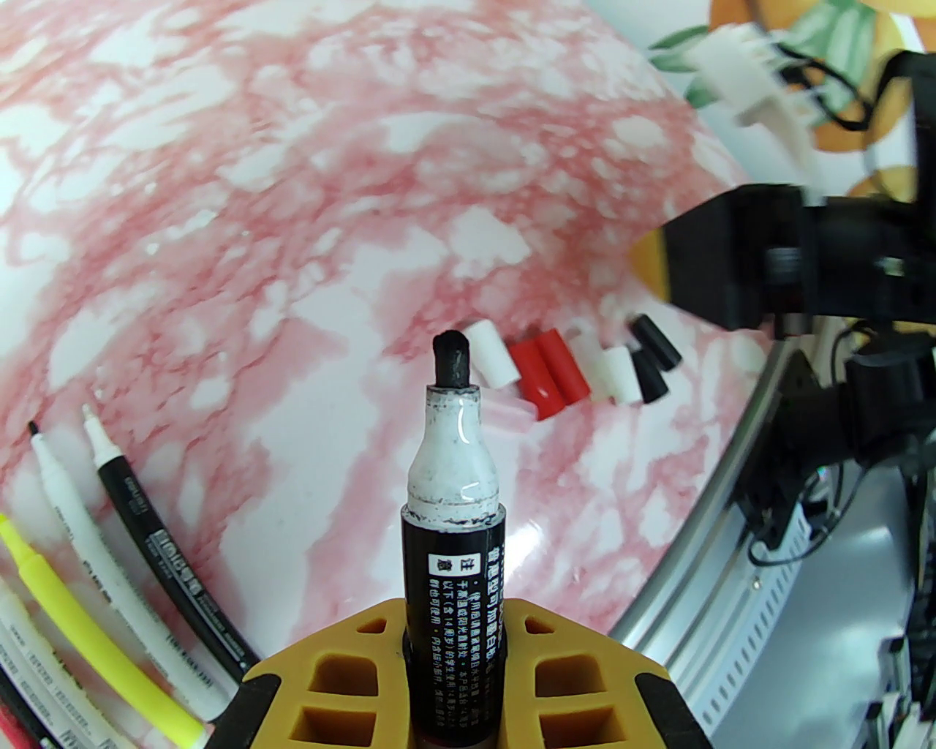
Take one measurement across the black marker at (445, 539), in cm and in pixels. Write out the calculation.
Physical size ≈ 1.4 cm
Edge pixels: (403, 539), (504, 539)
Apparent size = 504 - 403 = 101 px
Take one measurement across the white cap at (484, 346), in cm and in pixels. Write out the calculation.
Physical size ≈ 3.2 cm
Edge pixels: (473, 323), (505, 386)
Apparent size = sqrt((505 - 473)^2 + (386 - 323)^2) = 71 px
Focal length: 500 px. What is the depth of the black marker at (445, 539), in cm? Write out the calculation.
Distance = focal length * physical size / apparent size = 500 * 1.4 / 101 = 6.9 cm
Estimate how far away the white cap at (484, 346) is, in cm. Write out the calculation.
Distance = focal length * physical size / apparent size = 500 * 3.2 / 71 = 22.5 cm
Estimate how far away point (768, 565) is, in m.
0.267
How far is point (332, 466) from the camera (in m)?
0.194
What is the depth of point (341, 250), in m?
0.225
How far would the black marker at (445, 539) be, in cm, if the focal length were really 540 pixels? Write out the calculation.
Distance = focal length * physical size / apparent size = 540 * 1.4 / 101 = 7.5 cm
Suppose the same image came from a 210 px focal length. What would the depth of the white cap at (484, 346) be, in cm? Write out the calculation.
Distance = focal length * physical size / apparent size = 210 * 3.2 / 71 = 9.5 cm
